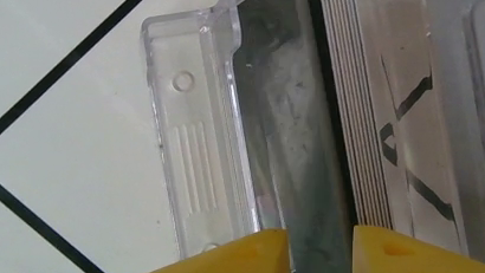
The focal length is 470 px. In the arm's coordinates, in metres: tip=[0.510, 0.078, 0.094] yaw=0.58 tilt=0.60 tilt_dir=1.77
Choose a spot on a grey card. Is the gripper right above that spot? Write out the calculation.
Grey card: at (289, 147)
Going straight down, the gripper lands at: (314, 244)
Gap right in the picture ≈ -0.003 m
Gap up in the picture ≈ 0.020 m
Picture right, in the arm's axes = (cos(yaw), sin(yaw)) = (cos(0.58), sin(0.58)) = (0.836, 0.548)
Picture up, in the arm's axes = (-sin(yaw), cos(yaw)) = (-0.548, 0.836)
Move = gap right * picture right + gap up * picture up = -0.003 * (0.836, 0.548) + 0.020 * (-0.548, 0.836) = (-0.013, 0.015) m
Target = tip + move = (0.510, 0.078) + (-0.013, 0.015) = (0.497, 0.093) m
Length of the move = sqrt((-0.013)^2 + 0.015^2) = 0.01985 m
Lined up (within 0.02 m)? 0.01985 < 0.02, so yes
